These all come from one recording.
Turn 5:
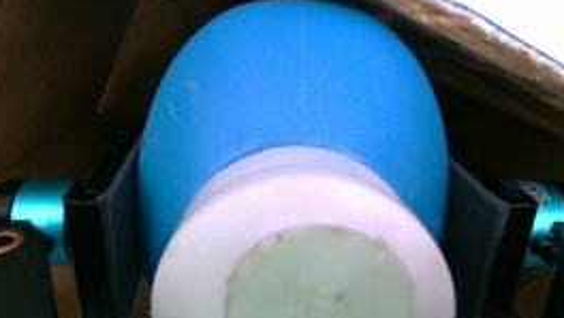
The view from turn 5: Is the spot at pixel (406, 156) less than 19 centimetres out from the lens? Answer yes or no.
Yes
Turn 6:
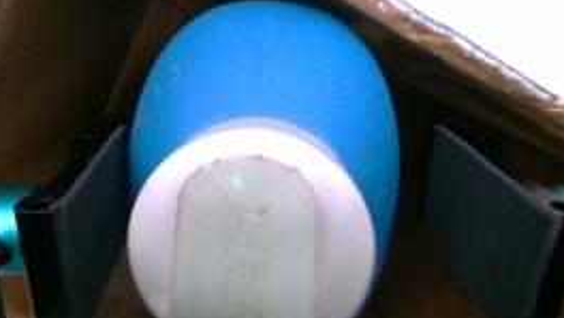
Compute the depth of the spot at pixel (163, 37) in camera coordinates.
Approximately 23.7 centimetres
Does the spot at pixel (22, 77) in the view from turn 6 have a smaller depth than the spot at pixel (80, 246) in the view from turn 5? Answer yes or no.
No
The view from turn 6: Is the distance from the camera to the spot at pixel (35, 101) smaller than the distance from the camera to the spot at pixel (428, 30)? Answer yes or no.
No
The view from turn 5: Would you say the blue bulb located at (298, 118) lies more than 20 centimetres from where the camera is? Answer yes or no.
No
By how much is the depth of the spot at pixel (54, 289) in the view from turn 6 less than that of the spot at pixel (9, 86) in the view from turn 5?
5.0 centimetres
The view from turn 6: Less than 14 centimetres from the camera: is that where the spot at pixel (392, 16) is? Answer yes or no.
Yes
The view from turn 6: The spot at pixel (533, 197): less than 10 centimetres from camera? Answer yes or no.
Yes
